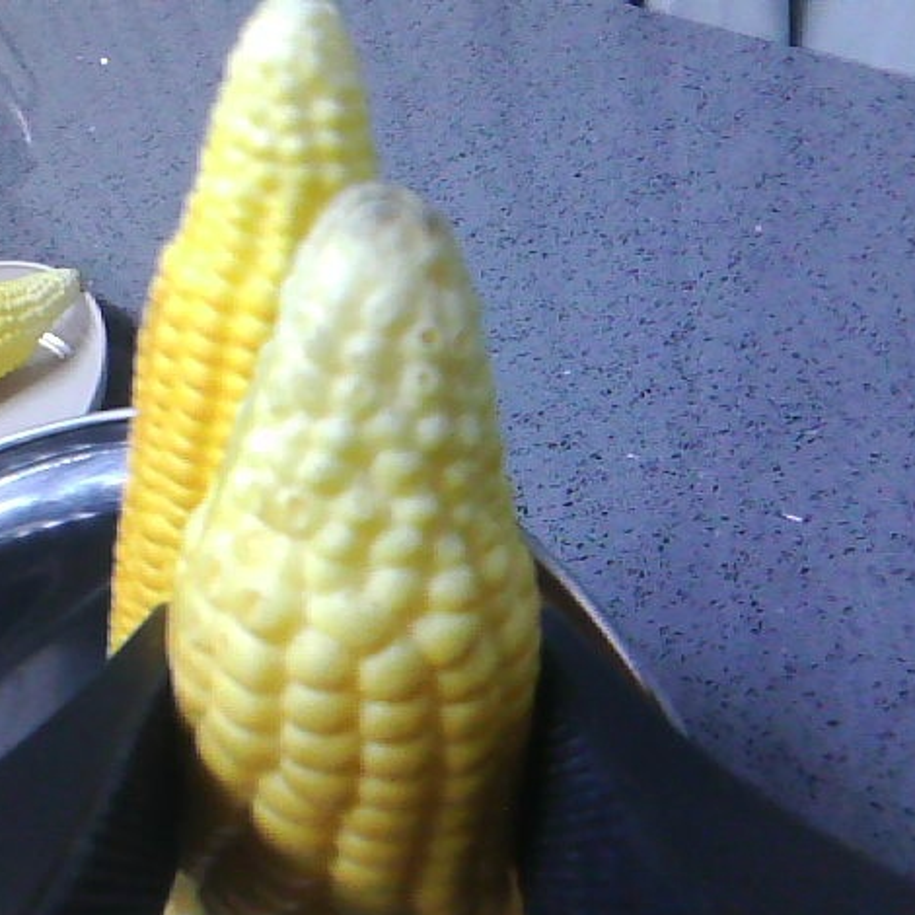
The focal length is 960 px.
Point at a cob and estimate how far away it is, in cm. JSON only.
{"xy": [353, 608], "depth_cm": 8.4}
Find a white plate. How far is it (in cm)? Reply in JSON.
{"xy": [51, 390], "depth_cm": 42.0}
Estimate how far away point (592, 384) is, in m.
0.348
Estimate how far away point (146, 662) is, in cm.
9.9
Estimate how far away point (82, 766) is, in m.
0.080
